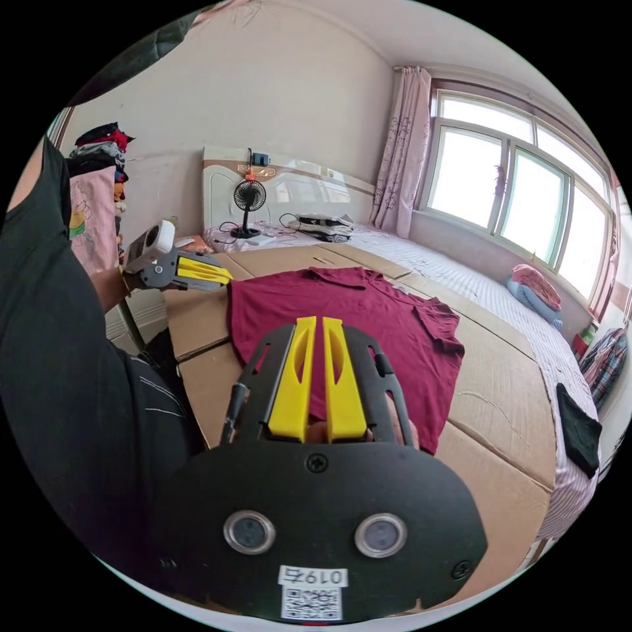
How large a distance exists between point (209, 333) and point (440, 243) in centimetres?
338.0

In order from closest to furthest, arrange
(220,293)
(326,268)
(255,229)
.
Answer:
1. (220,293)
2. (326,268)
3. (255,229)

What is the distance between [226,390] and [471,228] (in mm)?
3566

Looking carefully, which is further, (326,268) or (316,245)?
(316,245)

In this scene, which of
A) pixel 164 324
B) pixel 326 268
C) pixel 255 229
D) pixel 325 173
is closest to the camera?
pixel 326 268

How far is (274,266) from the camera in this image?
33.81 inches

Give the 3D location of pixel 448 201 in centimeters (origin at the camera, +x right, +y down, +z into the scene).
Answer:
(244.4, -215.8, 244.9)

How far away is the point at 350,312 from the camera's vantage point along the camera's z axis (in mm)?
591

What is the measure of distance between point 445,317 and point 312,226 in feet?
4.676

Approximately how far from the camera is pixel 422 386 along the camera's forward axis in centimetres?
36.4

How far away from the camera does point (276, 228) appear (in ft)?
5.401

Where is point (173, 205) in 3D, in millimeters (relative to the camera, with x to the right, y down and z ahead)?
(-1294, -1042, 1207)

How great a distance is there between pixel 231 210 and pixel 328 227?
940 mm

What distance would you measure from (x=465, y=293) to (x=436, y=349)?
1.113 meters

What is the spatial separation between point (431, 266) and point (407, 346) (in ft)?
5.216

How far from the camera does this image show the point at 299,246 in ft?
4.131

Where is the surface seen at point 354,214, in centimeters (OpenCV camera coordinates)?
(65.4, -172.0, 272.0)

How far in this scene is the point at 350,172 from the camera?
2.307m

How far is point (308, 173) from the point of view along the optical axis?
1861mm

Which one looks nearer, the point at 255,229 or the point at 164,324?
the point at 164,324

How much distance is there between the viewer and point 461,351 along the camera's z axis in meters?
0.466

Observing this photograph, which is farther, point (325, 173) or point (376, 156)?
point (376, 156)

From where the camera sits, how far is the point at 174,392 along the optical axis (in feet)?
1.092
